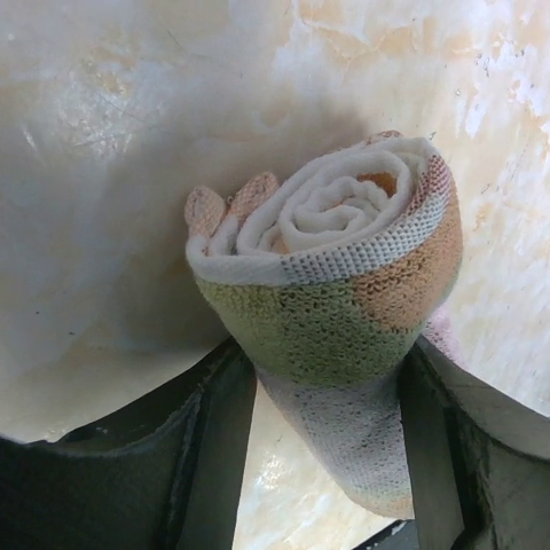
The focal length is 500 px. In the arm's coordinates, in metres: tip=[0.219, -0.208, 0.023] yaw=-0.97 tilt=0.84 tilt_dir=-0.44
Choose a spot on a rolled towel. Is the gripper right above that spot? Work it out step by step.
Rolled towel: pixel (335, 262)
Where the gripper would land: (284, 315)
Gap right in the picture ≈ -0.025 m, after correcting for the viewing angle (in raw pixels, the point is right of the landing spot)
Gap up in the picture ≈ 0.044 m
Picture right, in the arm's axes = (cos(yaw), sin(yaw)) = (cos(-0.97), sin(-0.97)) = (0.565, -0.825)
Picture up, in the arm's axes = (-sin(yaw), cos(yaw)) = (0.825, 0.565)
Move = gap right × picture right + gap up × picture up = -0.025 × (0.565, -0.825) + 0.044 × (0.825, 0.565) = (0.022, 0.045) m
Goal = tip + move = (0.219, -0.208) + (0.022, 0.045) = (0.241, -0.163) m
Distance to move = √(0.022² + 0.045²) = 0.050 m
Lined up (within 0.02 m)? 0.050 ≥ 0.02, so no
